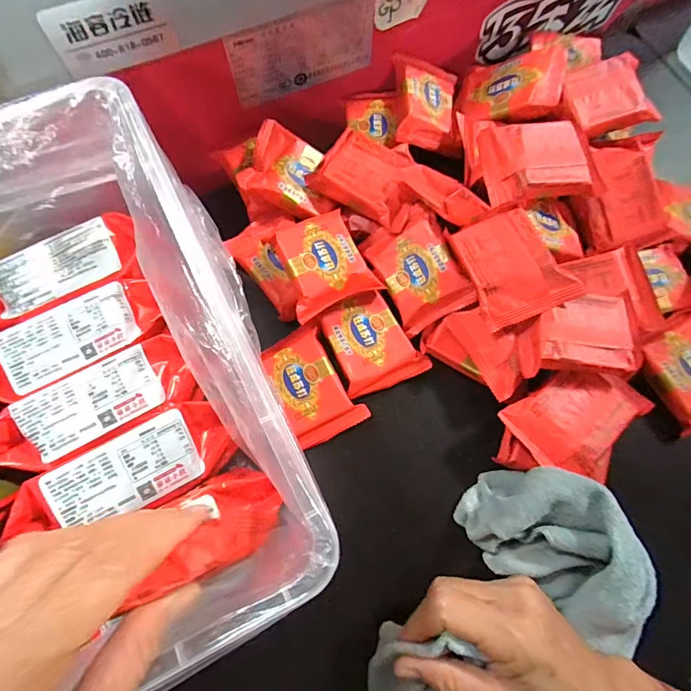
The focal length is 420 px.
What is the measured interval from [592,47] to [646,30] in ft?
0.279

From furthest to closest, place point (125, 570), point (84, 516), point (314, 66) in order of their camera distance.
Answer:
point (314, 66), point (84, 516), point (125, 570)

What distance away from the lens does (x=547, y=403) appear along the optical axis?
0.294 metres

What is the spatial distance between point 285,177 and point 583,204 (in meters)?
0.244

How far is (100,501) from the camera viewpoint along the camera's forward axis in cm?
25.3

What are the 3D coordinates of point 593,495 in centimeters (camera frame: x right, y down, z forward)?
(15.5, 9.4, 26.3)

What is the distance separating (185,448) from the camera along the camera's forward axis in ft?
0.852

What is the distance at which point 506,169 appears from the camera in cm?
32.5

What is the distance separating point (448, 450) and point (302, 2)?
353 mm

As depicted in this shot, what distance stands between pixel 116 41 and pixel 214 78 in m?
0.079

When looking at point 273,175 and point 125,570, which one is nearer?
point 125,570

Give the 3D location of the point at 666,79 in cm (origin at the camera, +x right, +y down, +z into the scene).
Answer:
(36.3, -30.0, 47.6)

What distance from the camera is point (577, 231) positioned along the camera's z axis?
0.353 meters

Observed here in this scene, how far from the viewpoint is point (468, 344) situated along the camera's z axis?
315mm

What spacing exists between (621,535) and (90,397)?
0.337 meters

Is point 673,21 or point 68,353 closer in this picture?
point 68,353

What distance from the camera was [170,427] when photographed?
0.854 ft

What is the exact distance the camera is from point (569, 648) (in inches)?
9.26

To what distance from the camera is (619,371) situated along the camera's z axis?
0.291m

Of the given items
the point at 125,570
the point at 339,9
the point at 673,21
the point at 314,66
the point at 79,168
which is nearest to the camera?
the point at 125,570

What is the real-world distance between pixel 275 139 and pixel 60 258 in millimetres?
190

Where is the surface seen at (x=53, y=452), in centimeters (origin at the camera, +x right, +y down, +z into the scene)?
(-18.2, 6.7, 26.3)

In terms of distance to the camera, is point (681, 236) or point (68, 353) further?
point (681, 236)
